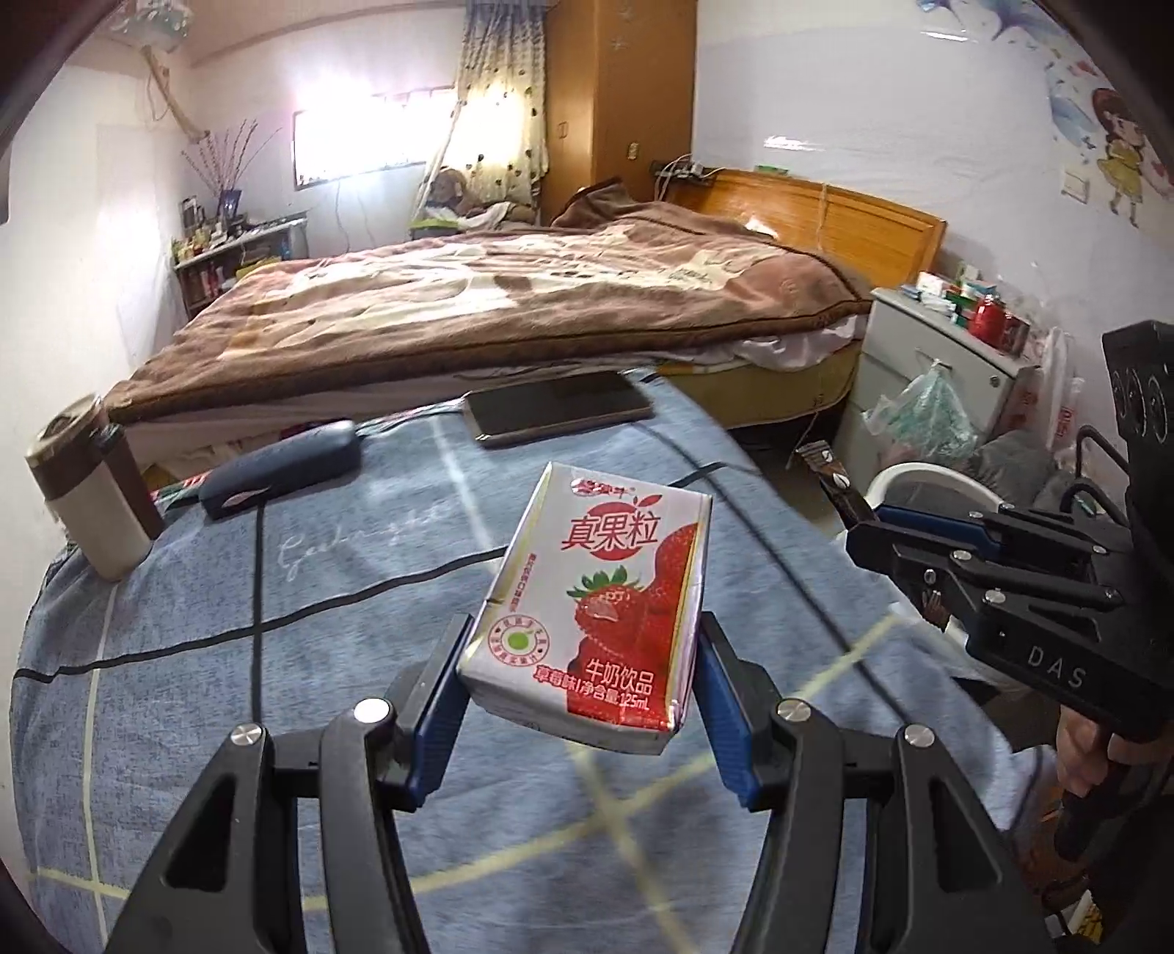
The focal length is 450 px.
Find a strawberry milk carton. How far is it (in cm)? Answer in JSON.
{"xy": [580, 647], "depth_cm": 10.0}
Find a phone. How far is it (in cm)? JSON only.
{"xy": [507, 415], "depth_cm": 36.4}
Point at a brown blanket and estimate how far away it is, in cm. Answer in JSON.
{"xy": [735, 286], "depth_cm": 101.5}
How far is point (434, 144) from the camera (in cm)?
185.3
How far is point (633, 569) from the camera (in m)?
0.11
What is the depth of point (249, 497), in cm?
27.8
